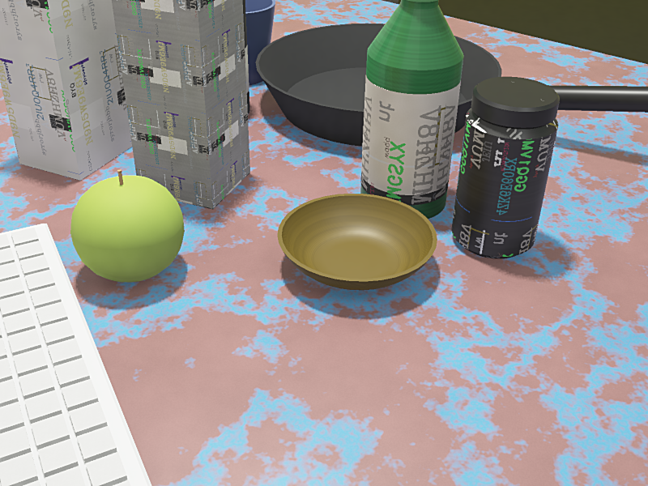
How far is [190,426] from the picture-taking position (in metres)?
0.411

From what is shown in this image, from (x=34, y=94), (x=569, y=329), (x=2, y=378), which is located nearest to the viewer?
(x=2, y=378)

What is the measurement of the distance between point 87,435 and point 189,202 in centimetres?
25.5

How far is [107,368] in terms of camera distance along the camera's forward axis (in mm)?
447

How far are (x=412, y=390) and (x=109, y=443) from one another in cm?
16.9

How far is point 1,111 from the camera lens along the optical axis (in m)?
0.744

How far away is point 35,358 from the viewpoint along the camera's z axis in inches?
16.90

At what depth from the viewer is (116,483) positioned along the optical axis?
36.2 centimetres

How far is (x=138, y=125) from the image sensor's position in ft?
1.906

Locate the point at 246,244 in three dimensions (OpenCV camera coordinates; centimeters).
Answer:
(-5.7, 0.1, 55.8)

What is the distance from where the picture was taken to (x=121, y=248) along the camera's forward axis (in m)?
0.477

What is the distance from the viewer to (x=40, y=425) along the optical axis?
38.8 cm

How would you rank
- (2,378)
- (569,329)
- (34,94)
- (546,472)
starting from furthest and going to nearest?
(34,94)
(569,329)
(2,378)
(546,472)

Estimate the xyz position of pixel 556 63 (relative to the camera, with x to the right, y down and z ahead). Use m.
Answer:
(0.268, -0.207, 0.875)

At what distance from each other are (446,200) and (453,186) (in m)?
0.024

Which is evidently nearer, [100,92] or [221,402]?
[221,402]

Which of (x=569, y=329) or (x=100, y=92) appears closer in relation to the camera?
(x=569, y=329)

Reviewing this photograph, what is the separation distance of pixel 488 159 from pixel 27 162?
39.1 cm

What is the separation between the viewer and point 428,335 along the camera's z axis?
0.476 m

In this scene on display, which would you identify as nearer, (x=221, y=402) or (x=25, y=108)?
(x=221, y=402)

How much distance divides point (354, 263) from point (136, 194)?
0.156 m

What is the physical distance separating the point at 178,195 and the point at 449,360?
26.3cm

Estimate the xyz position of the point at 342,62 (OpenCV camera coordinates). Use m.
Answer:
(0.020, -0.200, 0.840)
